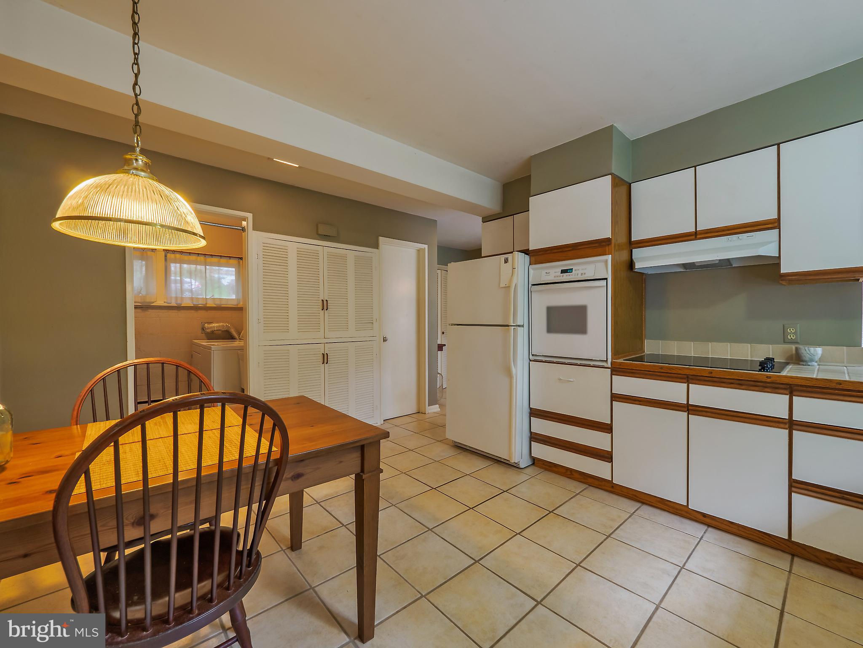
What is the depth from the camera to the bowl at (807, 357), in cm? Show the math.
Opposite edges: (796, 352), (822, 352)
Real span across the view: about 15.1 cm
Span in pixels = 822 - 796 = 26 px
Focal length: about 350 px
Distance = focal length * real span / span in pixels = 350 * 15.1 / 26 = 203.3 cm
